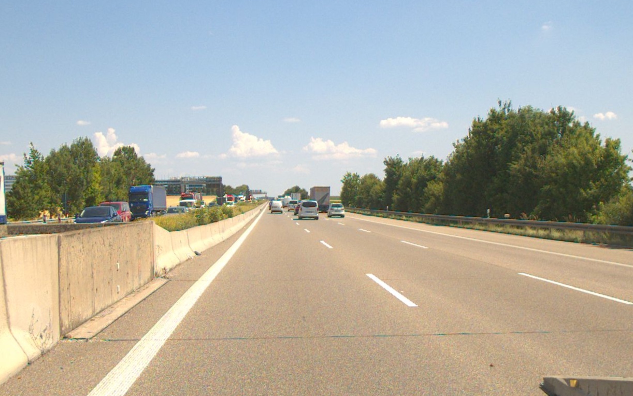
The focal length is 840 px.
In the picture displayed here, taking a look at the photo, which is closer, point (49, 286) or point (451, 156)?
point (49, 286)

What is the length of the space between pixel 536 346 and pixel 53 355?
17.2ft

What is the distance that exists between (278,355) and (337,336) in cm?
157

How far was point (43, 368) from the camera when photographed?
25.5 ft

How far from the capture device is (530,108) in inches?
2464

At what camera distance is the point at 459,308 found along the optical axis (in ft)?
42.2

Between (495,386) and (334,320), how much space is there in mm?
4300

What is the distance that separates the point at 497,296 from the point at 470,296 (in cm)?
46

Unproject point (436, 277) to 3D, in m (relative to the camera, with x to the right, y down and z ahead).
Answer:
(2.64, 1.66, 18.53)

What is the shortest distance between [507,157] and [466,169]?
33.0ft

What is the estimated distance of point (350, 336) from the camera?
10.1 metres

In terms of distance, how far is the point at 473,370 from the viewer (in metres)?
8.00

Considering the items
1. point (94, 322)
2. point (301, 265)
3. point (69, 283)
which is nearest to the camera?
point (69, 283)

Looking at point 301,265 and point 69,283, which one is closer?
point 69,283

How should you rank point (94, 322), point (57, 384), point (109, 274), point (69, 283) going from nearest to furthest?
point (57, 384)
point (69, 283)
point (94, 322)
point (109, 274)

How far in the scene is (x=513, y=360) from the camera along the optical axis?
8.51m

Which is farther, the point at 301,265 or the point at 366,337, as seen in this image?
the point at 301,265

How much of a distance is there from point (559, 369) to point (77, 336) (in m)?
5.26

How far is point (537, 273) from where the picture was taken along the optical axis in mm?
19655

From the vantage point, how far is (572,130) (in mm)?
52366

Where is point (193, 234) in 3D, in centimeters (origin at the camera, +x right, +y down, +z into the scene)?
(-389, 109, 2639)

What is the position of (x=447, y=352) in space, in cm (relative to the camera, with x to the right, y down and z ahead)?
(140, 158, 899)

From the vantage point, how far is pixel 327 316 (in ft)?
38.6
